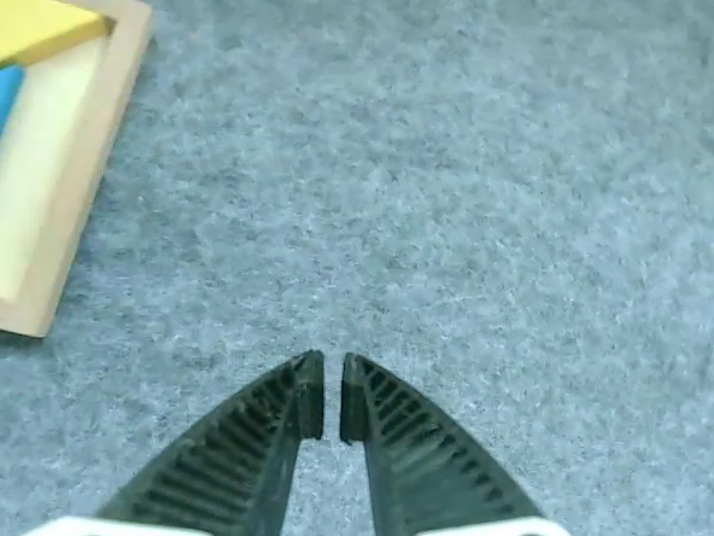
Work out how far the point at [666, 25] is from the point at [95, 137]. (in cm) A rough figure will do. Somewhere around 24 cm.
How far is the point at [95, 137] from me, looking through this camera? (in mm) Depth: 189 mm.
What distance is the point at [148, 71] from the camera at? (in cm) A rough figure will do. I'd say 20 cm.
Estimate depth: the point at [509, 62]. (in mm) Around 224 mm.
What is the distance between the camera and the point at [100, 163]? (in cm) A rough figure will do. Its depth is about 19 cm.
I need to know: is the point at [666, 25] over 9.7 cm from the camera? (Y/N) Y
